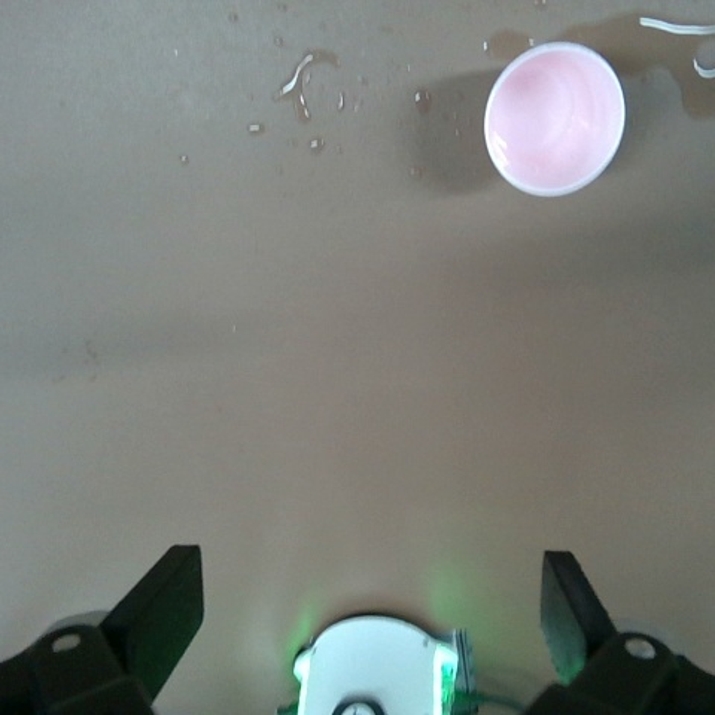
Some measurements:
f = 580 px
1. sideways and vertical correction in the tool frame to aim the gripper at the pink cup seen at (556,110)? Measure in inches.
right by 4.2, then up by 8.3
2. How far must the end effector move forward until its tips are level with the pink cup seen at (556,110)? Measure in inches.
9.3
